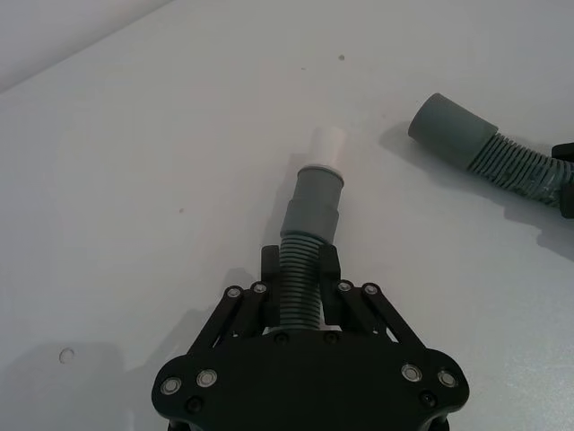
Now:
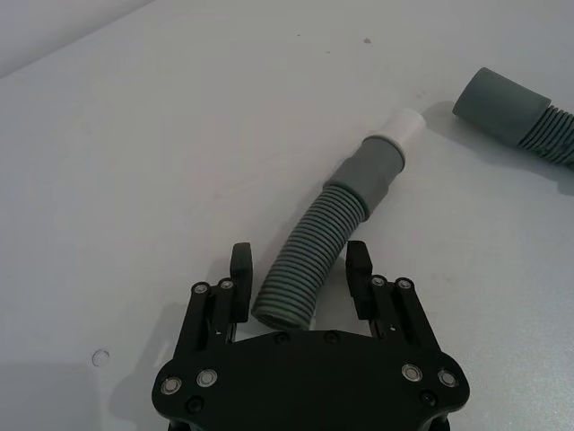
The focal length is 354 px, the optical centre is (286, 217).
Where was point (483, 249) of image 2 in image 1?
[419, 272]
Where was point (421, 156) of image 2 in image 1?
[374, 178]
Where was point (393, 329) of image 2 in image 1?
on the gripper
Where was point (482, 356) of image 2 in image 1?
hidden
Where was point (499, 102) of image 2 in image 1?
[447, 129]
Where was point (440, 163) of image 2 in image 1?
[392, 185]
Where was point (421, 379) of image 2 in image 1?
on the gripper
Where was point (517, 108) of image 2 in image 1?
[463, 135]
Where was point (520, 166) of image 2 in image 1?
[470, 190]
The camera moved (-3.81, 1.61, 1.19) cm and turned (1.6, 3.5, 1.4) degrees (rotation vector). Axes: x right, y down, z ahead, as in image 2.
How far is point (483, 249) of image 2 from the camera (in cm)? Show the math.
Match in image 1: (419, 272)
Lens distortion: small
Without the rotation = (419, 272) rotated by (-1.6, -3.5, -1.4) degrees = (397, 278)
Parallax in x = 397 - 483 = -86 px
Pixels from centre = 397 - 286 = 111 px
Depth = (focal length · move right - pixels from centre · move ahead) / parallax = (354 · (-3.81) - 111 · 1.19) / (-86) = (-1348.74 - 132.09) / (-86) = -1480.83 / (-86) = 17.2 cm
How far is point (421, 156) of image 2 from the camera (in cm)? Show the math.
Match in image 1: (374, 178)
Lens distortion: small
Without the rotation = (374, 178) rotated by (-1.6, -3.5, -1.4) degrees = (350, 187)
Parallax in x = 350 - 421 = -71 px
Pixels from centre = 350 - 286 = 64 px
Depth = (focal length · move right - pixels from centre · move ahead) / parallax = (354 · (-3.81) - 64 · 1.19) / (-71) = (-1348.74 - 76.16) / (-71) = -1424.9 / (-71) = 20.1 cm
